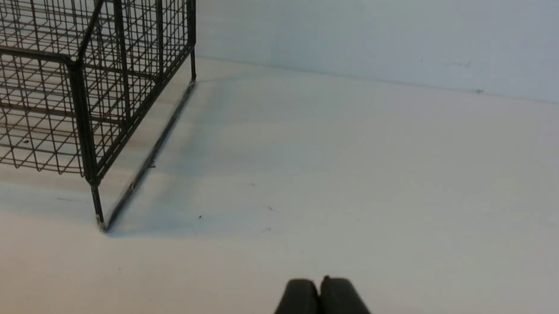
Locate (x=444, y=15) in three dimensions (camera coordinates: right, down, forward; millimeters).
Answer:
(152, -131, 501)

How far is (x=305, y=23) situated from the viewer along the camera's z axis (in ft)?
1.742

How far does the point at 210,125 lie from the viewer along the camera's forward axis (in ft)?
1.511

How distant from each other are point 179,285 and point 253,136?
0.171 meters

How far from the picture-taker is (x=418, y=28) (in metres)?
0.513

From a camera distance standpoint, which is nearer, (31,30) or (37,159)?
(37,159)

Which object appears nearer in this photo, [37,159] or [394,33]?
[37,159]

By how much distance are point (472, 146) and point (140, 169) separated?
268 mm

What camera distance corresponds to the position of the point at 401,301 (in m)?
0.307

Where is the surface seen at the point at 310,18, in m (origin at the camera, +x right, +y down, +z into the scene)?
(0.030, -0.133, 0.527)

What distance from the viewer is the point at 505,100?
52.1cm

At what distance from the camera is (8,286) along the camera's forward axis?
0.303m

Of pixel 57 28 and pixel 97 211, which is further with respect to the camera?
pixel 57 28

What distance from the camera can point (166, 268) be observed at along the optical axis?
320 mm

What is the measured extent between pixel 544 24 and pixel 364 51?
16.3 centimetres

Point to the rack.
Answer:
(45, 68)

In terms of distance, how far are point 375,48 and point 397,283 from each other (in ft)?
0.921

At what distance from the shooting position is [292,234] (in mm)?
350
